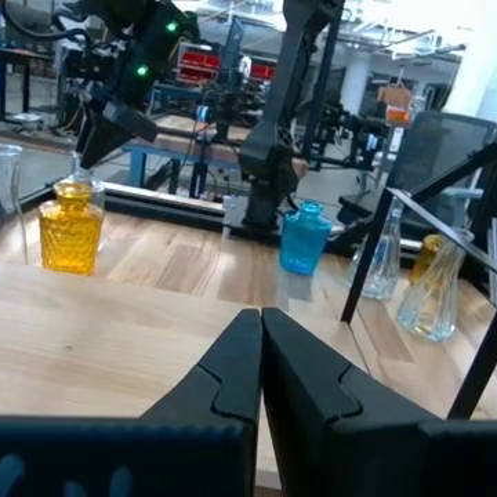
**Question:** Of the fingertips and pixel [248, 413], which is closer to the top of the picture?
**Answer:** The fingertips

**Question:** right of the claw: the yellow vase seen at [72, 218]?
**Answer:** No

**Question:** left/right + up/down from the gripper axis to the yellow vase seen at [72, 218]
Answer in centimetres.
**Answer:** Left: 18.3 centimeters, then down: 8.2 centimeters

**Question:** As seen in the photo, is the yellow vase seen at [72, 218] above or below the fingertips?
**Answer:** Above

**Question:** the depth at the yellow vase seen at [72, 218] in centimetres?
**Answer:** Roughly 50.6 centimeters

